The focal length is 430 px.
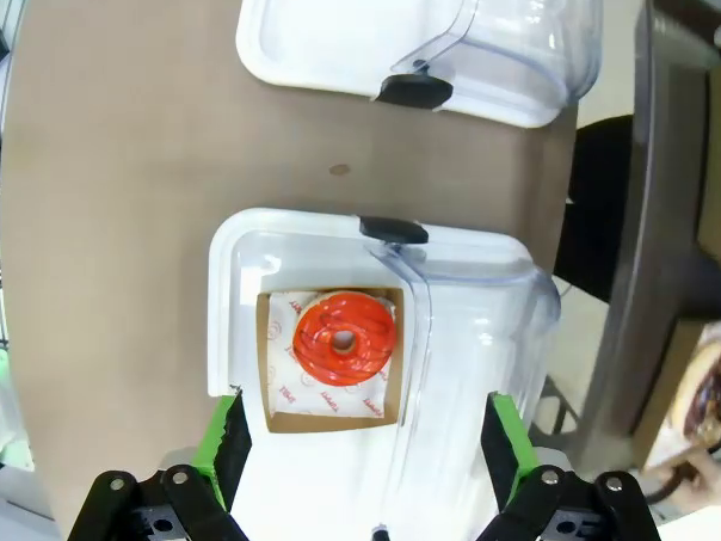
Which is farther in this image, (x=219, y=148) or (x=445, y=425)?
(x=445, y=425)

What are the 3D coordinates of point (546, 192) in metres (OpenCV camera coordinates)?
(0.192, -0.081, 0.417)

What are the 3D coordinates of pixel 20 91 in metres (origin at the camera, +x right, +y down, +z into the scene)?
(-0.342, -0.185, 0.313)

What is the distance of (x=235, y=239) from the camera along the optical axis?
358mm

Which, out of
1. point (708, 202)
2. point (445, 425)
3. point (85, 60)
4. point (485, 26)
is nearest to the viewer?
point (485, 26)

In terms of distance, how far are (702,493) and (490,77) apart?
0.451m

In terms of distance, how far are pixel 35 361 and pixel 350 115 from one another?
0.423m

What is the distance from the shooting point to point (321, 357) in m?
0.382

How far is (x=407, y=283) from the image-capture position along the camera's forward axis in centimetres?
38.8

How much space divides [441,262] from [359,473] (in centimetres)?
25.1

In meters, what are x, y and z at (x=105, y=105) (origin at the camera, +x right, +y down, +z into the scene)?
(-0.236, -0.155, 0.335)

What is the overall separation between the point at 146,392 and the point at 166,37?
0.351 metres

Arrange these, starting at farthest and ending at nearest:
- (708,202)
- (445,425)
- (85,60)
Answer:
(445,425) > (85,60) > (708,202)

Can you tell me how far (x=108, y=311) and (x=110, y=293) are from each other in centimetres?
1.9

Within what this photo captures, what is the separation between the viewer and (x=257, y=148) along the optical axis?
36.7 cm

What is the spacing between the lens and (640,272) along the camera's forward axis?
0.247 m

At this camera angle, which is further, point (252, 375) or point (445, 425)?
point (445, 425)

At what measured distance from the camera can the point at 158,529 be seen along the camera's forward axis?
8.4cm

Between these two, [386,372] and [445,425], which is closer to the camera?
[386,372]

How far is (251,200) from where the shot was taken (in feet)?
1.235

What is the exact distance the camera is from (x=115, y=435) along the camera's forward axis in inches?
16.06

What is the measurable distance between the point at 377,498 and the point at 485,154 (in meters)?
0.398

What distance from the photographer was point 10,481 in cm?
134.9
